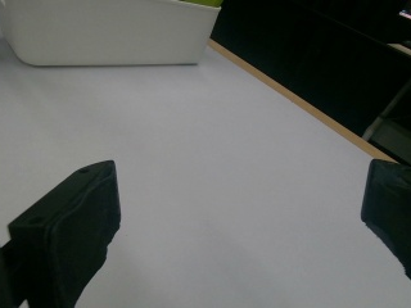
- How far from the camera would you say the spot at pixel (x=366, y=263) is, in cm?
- 24.0 cm from the camera.
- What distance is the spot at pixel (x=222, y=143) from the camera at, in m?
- The camera is 0.315 m from the spot at pixel (x=222, y=143).
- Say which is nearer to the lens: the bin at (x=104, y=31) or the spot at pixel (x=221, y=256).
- The closer one is the spot at pixel (x=221, y=256).
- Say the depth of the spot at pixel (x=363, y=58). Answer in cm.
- I'd say 143.8 cm.
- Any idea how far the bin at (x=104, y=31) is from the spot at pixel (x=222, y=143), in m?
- Looks like 0.193 m.
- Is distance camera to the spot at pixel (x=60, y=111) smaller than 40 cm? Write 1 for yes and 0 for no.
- 1
